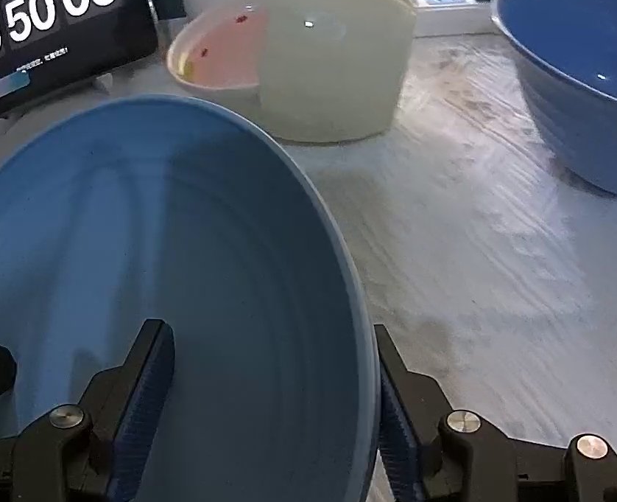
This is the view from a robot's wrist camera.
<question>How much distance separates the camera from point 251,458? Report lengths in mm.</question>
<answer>roughly 103 mm</answer>
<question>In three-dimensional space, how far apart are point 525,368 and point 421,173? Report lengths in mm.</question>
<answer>roughly 122 mm</answer>
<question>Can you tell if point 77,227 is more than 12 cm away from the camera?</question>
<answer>yep</answer>
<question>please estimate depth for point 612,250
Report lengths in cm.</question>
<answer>roughly 19.0 cm</answer>
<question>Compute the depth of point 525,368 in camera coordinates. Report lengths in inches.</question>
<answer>roughly 6.7 in</answer>
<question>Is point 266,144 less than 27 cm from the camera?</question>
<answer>yep</answer>
